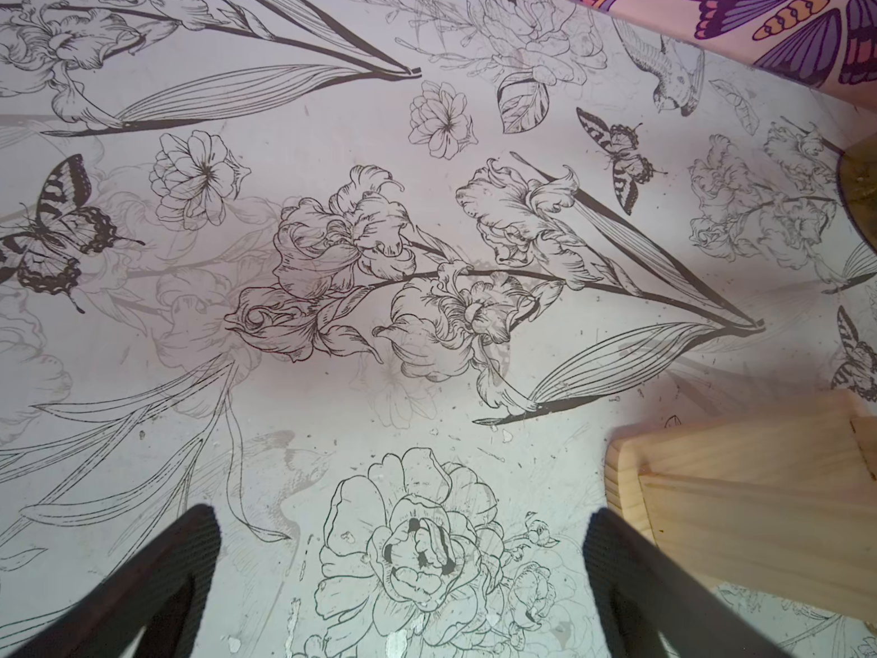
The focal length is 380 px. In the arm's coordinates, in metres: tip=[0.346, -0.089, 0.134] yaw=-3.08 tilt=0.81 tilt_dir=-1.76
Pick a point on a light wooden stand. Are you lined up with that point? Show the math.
Light wooden stand: at (800, 502)
Where the gripper would land if lowered vertically: (348, 483)
Offset right in the image ≈ 0.195 m
Offset up in the image ≈ -0.005 m
Image right, in the arm's axes = (cos(yaw), sin(yaw)) = (cos(-3.08), sin(-3.08)) = (-0.998, -0.062)
Image up, in the arm's axes = (-sin(yaw), cos(yaw)) = (0.062, -0.998)
Move = offset right × image right + offset up × image up = 0.195 × (-0.998, -0.062) + (-0.005) × (0.062, -0.998) = (-0.195, -0.007) m
Target = tip + move = (0.346, -0.089) + (-0.195, -0.007) = (0.151, -0.096) m
Distance to move = √((-0.195)² + (-0.007)²) = 0.195 m
Lined up (within 0.02 m)? 0.195 ≥ 0.02, so no
